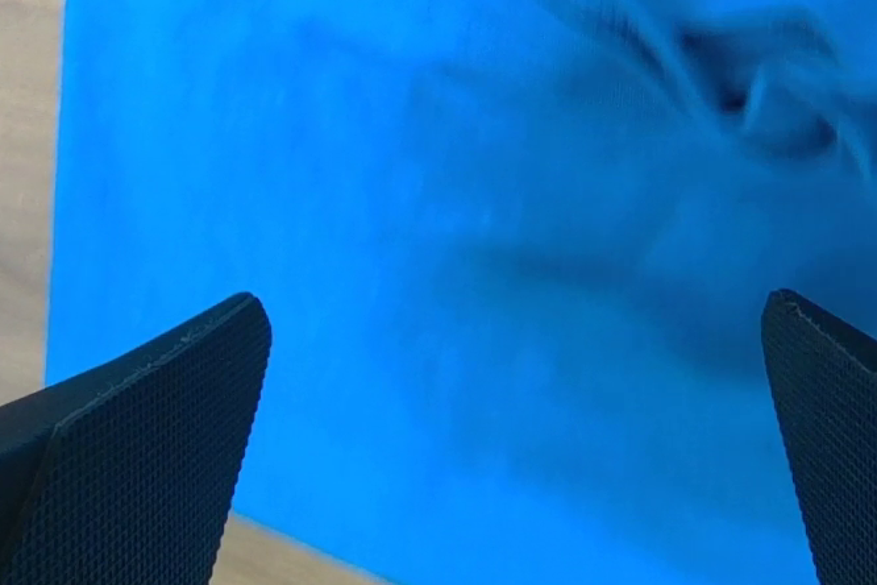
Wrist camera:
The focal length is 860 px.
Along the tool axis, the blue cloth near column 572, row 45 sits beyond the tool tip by 0.054 metres.
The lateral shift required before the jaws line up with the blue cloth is 0.011 metres right.
